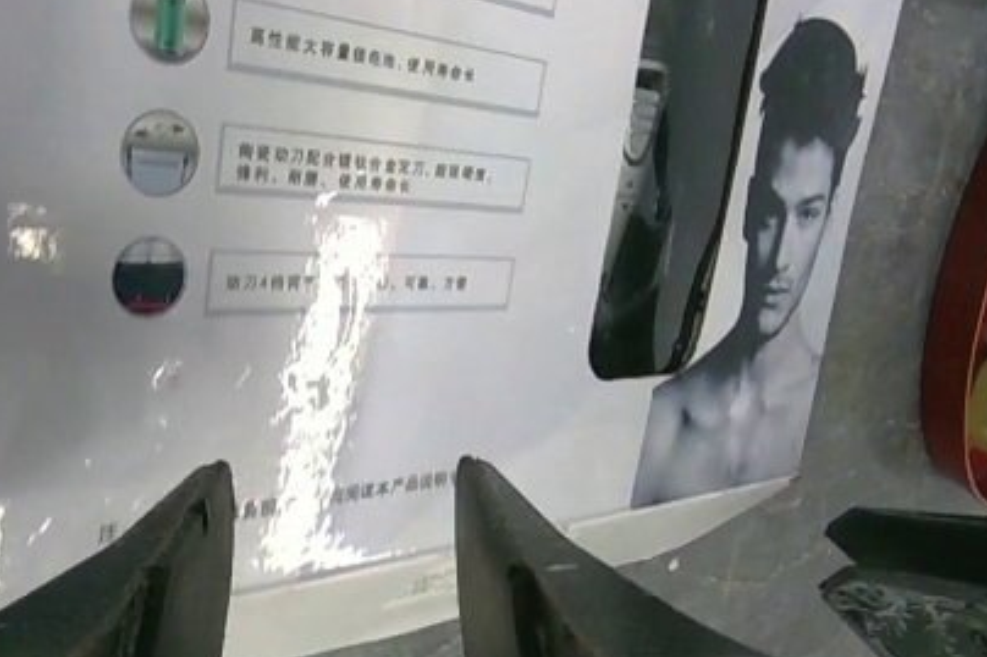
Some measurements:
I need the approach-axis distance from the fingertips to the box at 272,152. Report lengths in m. 0.050 m more.
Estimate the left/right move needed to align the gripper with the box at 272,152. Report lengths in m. 0.012 m left, more or less.
